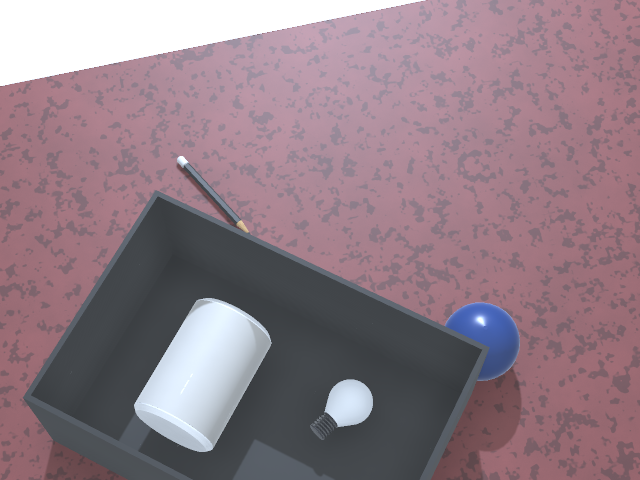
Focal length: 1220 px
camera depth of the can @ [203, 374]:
38.6 inches
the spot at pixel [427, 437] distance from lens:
40.7 inches
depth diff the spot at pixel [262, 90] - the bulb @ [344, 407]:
6.8 inches
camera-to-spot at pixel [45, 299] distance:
42.8 inches
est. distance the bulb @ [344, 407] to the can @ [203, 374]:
4.8 inches
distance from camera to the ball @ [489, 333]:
39.6 inches
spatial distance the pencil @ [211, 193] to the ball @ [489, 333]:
11.6 inches
